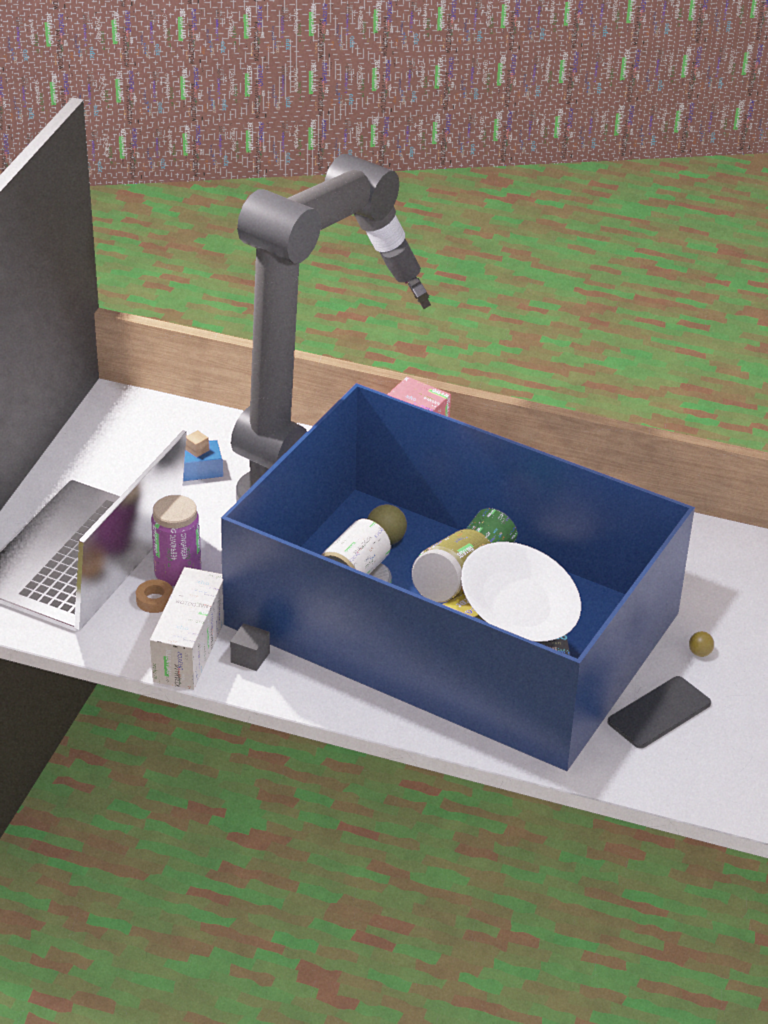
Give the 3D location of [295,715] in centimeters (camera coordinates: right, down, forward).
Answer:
(-13.3, 30.5, 316.6)

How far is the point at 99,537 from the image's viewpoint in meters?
3.21

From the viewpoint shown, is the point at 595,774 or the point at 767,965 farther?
the point at 767,965

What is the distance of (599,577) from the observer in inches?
133.69

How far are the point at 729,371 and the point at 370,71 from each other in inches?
49.70

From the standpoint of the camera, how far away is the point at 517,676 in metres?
3.03

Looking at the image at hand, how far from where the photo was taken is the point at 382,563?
3430mm

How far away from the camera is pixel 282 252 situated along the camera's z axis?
3196 millimetres

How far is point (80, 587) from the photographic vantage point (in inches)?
126.86

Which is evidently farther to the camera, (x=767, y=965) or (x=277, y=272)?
(x=767, y=965)

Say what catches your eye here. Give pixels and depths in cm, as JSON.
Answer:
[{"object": "phone", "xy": [659, 712], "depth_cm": 317.8}, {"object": "block", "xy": [250, 647], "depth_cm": 321.1}]

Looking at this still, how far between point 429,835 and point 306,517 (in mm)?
758

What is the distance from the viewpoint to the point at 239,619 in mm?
3286

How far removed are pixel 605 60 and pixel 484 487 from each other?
2.45 metres

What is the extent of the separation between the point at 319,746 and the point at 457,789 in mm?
281

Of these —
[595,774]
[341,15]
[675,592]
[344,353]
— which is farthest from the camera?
[341,15]

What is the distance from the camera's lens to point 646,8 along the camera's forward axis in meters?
5.46

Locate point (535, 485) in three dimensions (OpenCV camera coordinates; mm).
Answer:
(240, -42, 3355)
